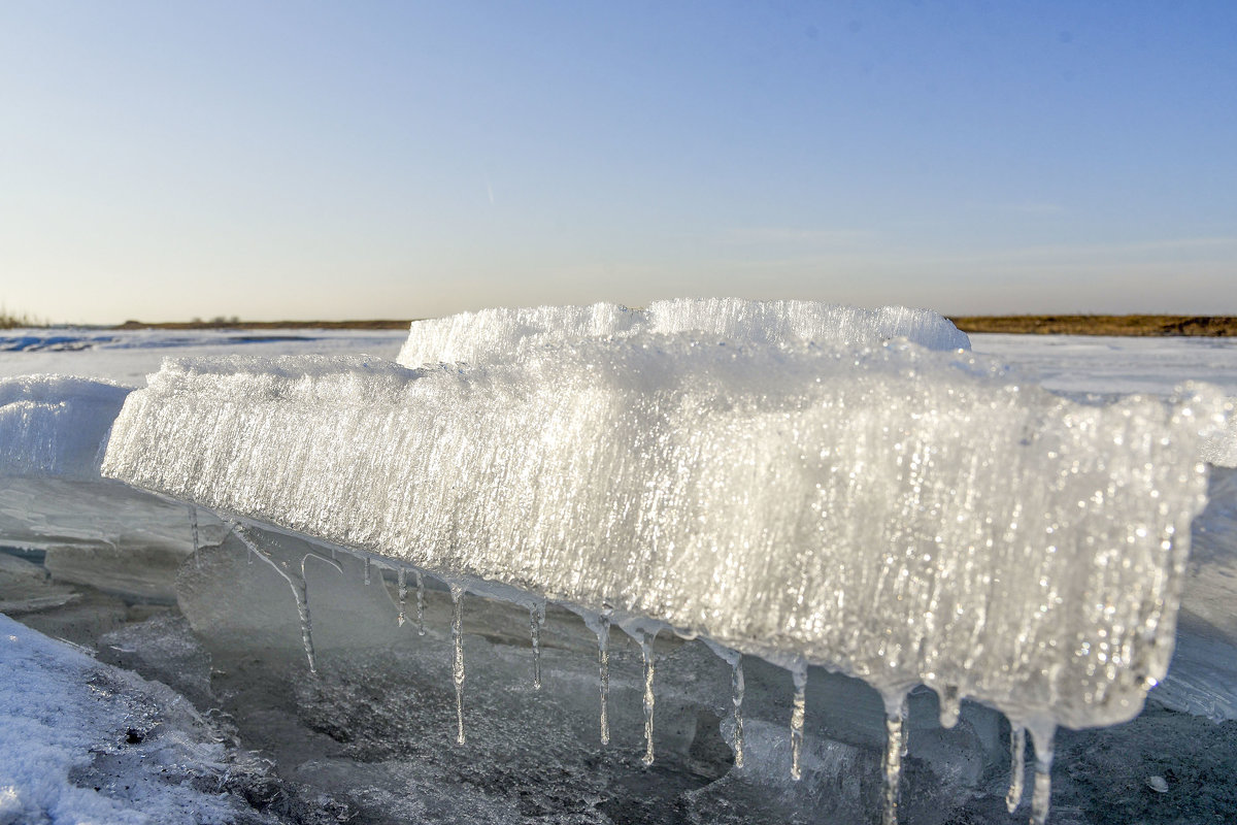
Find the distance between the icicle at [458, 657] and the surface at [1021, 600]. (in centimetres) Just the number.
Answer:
60.3
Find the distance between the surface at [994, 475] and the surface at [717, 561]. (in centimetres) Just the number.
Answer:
20.8
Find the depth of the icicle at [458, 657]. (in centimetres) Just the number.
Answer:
105.4
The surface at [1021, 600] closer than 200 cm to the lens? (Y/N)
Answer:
Y
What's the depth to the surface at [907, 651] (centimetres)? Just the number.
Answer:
68.3
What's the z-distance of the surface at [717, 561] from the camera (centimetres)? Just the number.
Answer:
75.5
